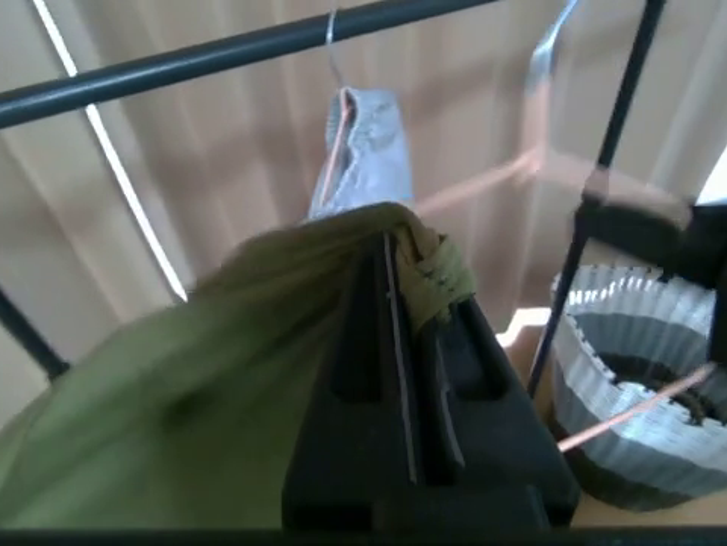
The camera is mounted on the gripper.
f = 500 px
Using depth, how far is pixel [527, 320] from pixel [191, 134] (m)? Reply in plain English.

The real-world distance between pixel [527, 320] and pixel [191, 134] is approximately 1.060 m.

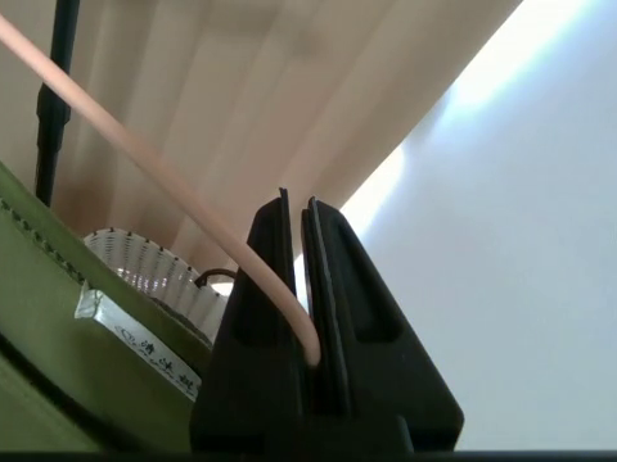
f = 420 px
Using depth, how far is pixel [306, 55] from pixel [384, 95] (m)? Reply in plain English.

The real-world distance between pixel [306, 55] and pixel [384, 95] is approximately 0.191 m.

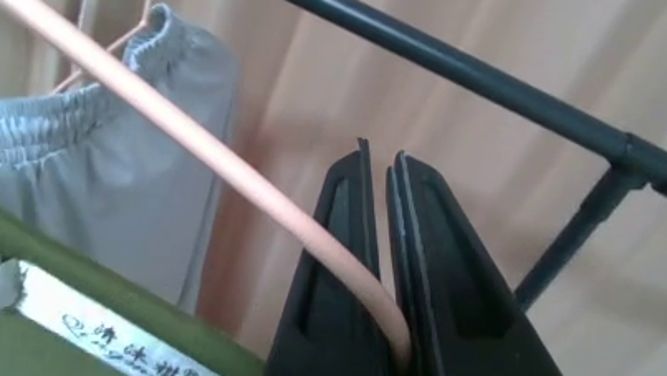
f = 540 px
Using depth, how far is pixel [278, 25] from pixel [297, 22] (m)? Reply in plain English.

The real-world distance between pixel [278, 25] and pixel [297, 22] is approximately 0.023 m.

